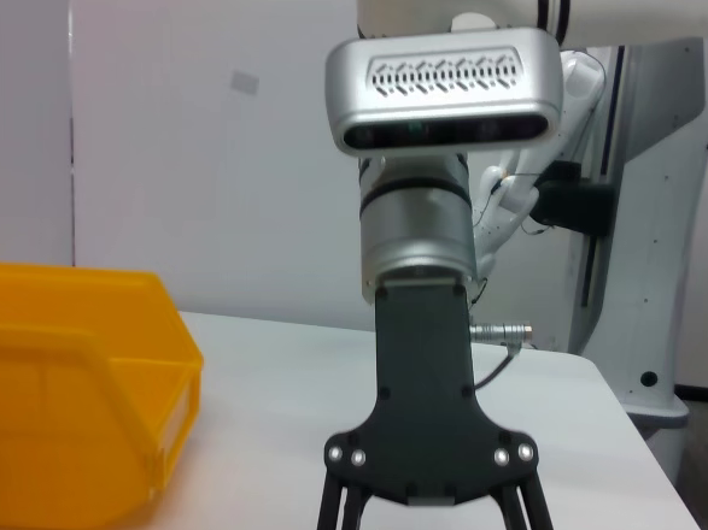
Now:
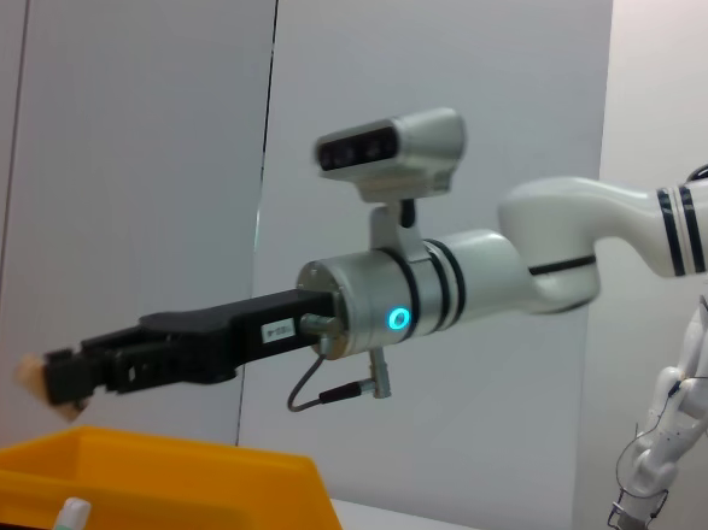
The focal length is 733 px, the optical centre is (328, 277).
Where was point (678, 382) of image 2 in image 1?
[500, 180]
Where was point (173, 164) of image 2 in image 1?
out of view
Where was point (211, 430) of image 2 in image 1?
[43, 253]
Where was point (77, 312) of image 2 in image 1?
out of view
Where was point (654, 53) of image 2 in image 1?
out of view
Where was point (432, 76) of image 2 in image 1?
out of view
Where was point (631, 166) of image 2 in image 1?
out of view
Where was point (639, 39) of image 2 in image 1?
out of view
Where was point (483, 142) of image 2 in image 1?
out of view
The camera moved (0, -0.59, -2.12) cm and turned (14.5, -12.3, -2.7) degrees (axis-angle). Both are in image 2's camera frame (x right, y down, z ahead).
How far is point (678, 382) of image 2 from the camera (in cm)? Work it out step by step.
Same point in image 1: (500, 180)
Lens distortion: small
Without the rotation = (500, 180) rotated by (-14.5, 12.3, 2.7) degrees = (679, 380)
Disparity in y = 380 − 382 = -2 px, too small to triangulate
Depth ≈ 185.1 cm
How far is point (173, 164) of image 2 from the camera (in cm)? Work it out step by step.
Same point in image 1: out of view, so can't triangulate
Depth ≈ 75.8 cm
